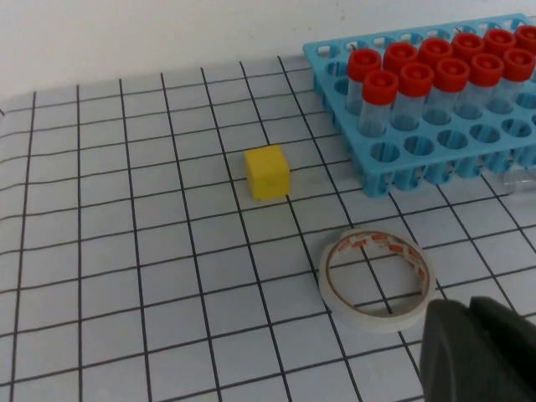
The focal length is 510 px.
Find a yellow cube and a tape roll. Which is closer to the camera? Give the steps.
Yellow cube: at (266, 167), depth ≈ 48.1 cm
Tape roll: at (350, 314), depth ≈ 40.4 cm
Comparison: 40.4 < 48.1
Closer to the camera: tape roll
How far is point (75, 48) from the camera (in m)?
0.58
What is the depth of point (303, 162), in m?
0.54
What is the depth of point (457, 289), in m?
0.43
